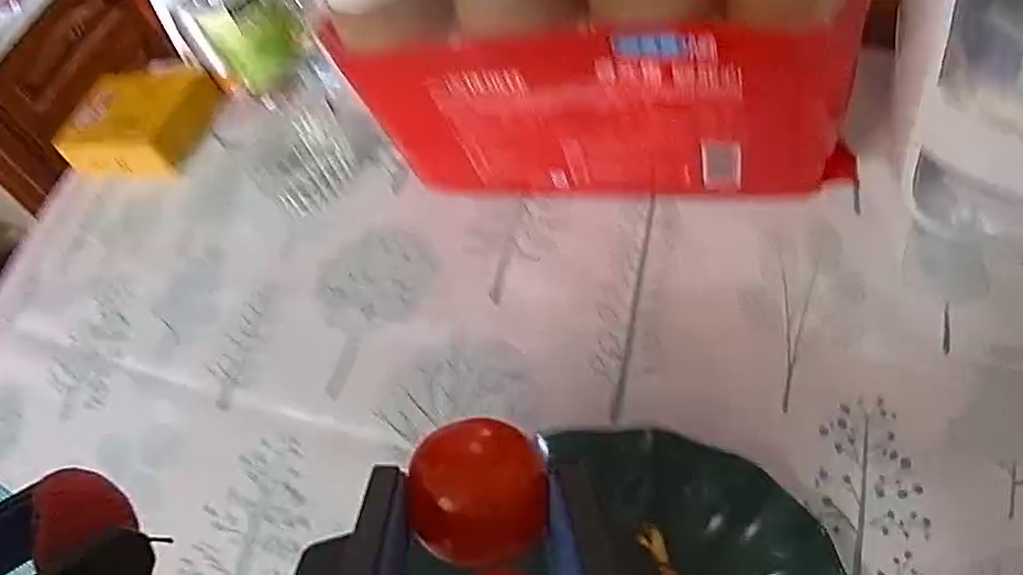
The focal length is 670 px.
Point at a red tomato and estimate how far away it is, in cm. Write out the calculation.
Position in the image: (475, 478)
Edges: (476, 419), (476, 567)
Span in the image = 567 − 419 = 148 px
Actual span ≈ 2.8 cm
Distance from the camera = focal length × actual span / span in the image = 670 × 2.8 / 148 = 12.7 cm
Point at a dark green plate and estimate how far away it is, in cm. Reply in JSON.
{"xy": [750, 553], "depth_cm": 27.5}
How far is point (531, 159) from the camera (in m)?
0.40
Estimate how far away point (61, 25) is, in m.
1.23
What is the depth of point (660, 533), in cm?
29.6
